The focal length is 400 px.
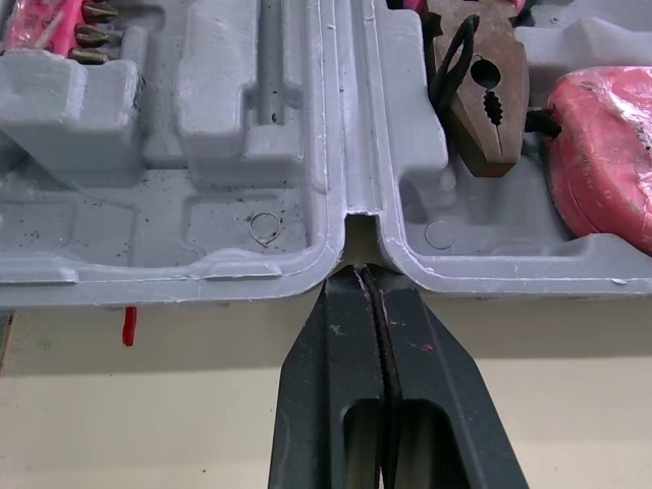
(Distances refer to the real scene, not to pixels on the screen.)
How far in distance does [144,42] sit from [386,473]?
124 mm

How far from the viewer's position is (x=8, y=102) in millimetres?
95

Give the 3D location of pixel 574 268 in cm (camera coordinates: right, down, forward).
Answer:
(5.8, 0.5, 9.2)

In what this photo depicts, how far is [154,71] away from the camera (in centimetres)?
10.8

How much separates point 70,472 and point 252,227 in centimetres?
6.8

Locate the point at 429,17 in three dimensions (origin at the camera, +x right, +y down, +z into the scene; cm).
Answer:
(3.0, -6.7, 11.6)

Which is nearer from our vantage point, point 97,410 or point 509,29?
point 97,410

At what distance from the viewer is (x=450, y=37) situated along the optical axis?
0.112m

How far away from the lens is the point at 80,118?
3.81 inches

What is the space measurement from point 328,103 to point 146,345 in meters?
0.074

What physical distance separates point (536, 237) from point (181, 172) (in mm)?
98

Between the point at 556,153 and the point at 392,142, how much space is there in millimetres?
49

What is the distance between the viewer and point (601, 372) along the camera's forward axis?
0.100 m

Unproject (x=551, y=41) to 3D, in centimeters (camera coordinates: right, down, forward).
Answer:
(6.9, -6.3, 12.1)

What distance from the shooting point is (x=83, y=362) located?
0.094 m

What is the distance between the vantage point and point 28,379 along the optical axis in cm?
9.2

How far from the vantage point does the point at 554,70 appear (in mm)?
117

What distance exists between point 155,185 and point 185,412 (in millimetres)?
57

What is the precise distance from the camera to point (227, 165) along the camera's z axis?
4.00 inches

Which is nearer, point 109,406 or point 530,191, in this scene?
point 109,406

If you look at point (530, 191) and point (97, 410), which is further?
point (530, 191)
